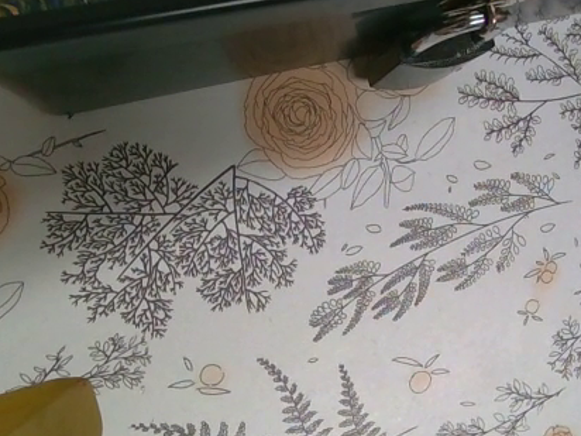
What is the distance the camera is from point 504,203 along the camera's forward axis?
19.9cm

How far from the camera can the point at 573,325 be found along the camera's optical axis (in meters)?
0.207

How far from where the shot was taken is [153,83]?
154 mm

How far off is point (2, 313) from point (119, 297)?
33mm

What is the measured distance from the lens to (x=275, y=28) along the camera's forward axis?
0.384ft

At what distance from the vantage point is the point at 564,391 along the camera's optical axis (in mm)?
207

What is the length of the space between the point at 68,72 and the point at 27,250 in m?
0.071

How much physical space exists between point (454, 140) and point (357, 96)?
0.040 meters

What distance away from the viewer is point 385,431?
0.637 feet

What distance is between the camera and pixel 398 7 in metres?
0.120

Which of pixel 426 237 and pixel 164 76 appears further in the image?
pixel 426 237

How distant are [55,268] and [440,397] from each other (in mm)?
137

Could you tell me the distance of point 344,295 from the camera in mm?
189

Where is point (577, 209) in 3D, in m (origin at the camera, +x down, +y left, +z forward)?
(-0.003, -0.112, 0.205)

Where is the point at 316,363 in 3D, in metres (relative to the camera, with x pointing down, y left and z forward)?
(0.049, -0.009, 0.188)

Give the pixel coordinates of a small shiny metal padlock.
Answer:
[460, 20]

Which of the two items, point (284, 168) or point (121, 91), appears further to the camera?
point (284, 168)

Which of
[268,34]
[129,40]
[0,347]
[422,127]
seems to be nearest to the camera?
[129,40]
